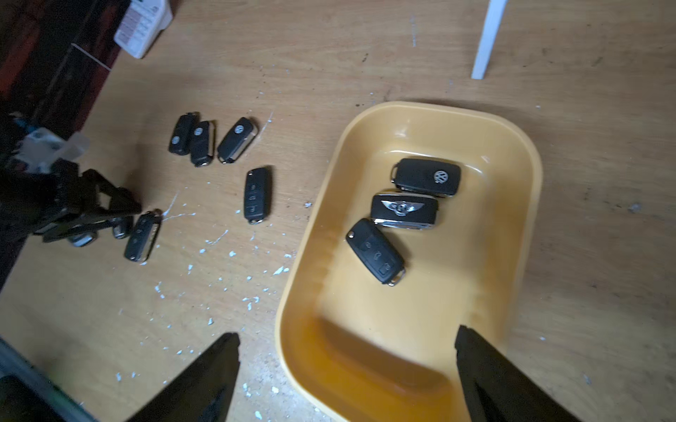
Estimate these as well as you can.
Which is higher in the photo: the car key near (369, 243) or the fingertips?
the car key near (369, 243)

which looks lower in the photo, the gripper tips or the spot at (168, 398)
the spot at (168, 398)

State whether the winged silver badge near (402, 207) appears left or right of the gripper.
right

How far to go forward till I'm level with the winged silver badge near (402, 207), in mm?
153 millimetres

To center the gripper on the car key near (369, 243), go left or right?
right

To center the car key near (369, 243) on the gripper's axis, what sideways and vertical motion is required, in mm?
27 millimetres right; 50 millimetres down

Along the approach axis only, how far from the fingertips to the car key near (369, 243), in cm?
13.9 centimetres

